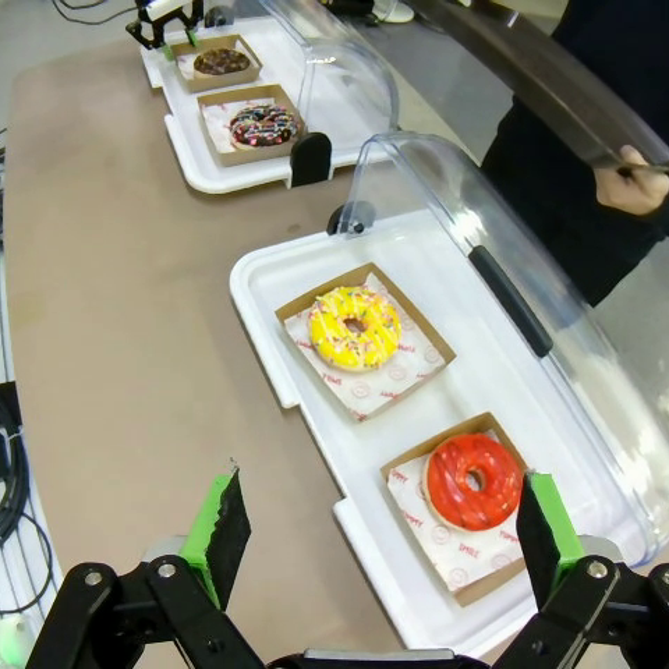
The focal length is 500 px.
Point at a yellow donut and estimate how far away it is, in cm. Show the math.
Pixel: (353, 321)
Edge pixels: (310, 328), (400, 328)
Span in the image = 400 − 310 = 90 px
Real span ≈ 9.4 cm
Distance from the camera = focal length × real span ÷ span in the image = 500 × 9.4 ÷ 90 = 52.2 cm
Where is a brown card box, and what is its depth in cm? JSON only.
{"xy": [480, 424], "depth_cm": 48.1}
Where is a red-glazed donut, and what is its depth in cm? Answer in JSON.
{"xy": [464, 460], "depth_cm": 45.1}
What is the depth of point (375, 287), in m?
0.543
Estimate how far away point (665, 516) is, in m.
0.300
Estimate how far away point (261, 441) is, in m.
0.461
